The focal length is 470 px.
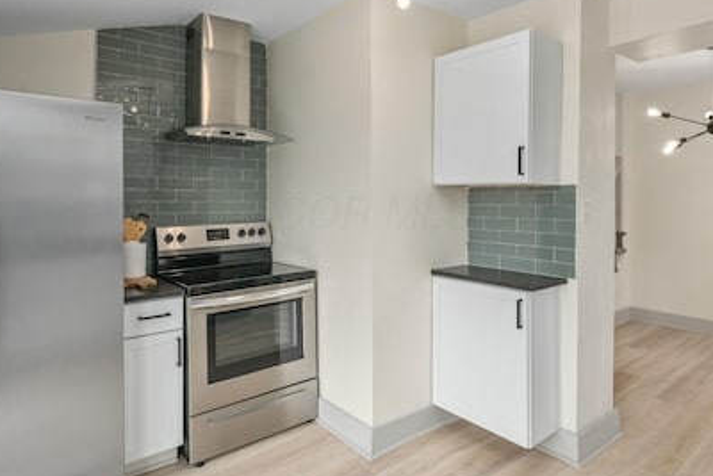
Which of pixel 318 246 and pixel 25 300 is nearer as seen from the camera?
pixel 25 300

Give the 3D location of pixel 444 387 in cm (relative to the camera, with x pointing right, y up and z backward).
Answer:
(51, -86, -278)

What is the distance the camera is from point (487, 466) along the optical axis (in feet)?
8.13

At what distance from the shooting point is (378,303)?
2558 mm

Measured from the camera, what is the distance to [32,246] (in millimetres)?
1803

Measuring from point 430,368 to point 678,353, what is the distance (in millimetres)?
2735

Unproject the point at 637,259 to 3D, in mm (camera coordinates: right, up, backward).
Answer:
(3169, -225, -5293)

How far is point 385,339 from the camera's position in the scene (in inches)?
102

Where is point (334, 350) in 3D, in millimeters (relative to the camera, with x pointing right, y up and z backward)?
(-132, -654, -2811)

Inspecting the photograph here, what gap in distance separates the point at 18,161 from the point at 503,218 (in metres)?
2.40

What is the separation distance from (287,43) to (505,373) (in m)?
2.41

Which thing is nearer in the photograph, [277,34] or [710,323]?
[277,34]

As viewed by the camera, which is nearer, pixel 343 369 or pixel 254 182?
pixel 343 369

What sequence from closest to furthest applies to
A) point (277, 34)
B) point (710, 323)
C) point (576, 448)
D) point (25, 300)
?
1. point (25, 300)
2. point (576, 448)
3. point (277, 34)
4. point (710, 323)

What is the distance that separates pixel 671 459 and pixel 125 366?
281 centimetres

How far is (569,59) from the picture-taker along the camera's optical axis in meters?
2.41

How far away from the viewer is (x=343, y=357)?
108 inches

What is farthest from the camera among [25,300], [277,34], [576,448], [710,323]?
[710,323]

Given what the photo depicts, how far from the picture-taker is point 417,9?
2.63m

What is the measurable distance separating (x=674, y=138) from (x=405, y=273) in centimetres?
394

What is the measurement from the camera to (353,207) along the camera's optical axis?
2.60 metres

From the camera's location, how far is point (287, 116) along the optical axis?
3.10 m

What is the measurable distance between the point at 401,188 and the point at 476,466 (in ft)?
4.95
